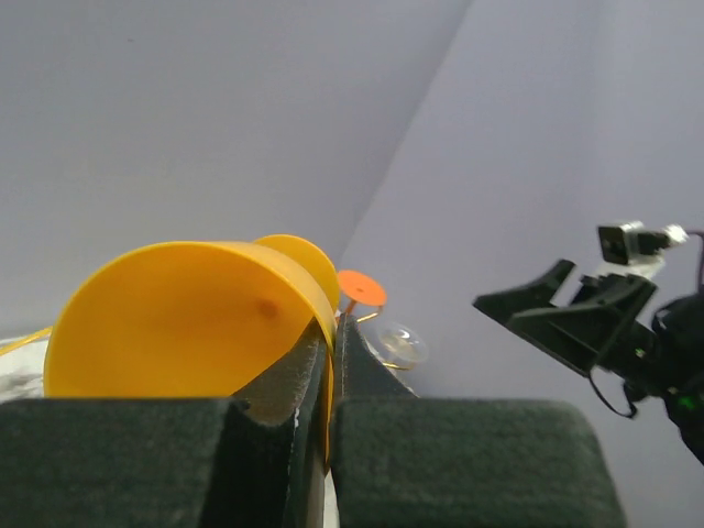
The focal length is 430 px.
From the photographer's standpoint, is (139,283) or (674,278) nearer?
(139,283)

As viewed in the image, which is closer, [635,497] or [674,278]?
[674,278]

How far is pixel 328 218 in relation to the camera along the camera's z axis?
1.022 metres

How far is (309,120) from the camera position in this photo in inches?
31.21

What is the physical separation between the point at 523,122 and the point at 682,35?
25.9 centimetres

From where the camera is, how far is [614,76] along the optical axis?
72.2cm

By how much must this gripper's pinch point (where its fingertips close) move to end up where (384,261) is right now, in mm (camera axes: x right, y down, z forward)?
(79, -39, 938)

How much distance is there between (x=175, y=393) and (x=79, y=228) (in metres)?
0.603

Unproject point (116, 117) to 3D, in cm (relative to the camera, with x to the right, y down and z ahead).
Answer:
(-32.2, -20.4, 57.3)

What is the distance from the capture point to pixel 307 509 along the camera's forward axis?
0.071 m

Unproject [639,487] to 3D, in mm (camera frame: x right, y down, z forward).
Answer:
(505, 389, 758)

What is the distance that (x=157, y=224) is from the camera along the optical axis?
72.8 centimetres

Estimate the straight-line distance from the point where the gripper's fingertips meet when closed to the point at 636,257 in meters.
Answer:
0.387

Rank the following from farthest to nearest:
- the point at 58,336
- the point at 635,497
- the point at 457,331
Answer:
1. the point at 457,331
2. the point at 635,497
3. the point at 58,336

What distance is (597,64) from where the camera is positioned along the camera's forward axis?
0.736m

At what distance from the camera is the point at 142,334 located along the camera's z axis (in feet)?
0.515

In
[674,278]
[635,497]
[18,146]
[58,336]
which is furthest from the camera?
[635,497]

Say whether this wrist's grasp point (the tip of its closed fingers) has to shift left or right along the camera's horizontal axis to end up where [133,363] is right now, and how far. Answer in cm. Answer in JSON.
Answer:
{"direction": "left", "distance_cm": 7.3}

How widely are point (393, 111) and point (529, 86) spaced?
27.4 centimetres

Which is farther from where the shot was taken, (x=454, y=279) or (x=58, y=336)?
(x=454, y=279)

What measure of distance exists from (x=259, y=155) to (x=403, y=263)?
445 millimetres

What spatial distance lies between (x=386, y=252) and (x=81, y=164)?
67.8 centimetres

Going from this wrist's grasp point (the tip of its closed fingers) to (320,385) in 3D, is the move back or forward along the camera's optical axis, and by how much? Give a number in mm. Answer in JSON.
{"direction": "back", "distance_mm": 60}

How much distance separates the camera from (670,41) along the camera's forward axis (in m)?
0.668

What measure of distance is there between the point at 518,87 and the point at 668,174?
0.309 m

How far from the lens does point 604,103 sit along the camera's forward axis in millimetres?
735

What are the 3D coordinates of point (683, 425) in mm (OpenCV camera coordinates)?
(310, 147, 403)
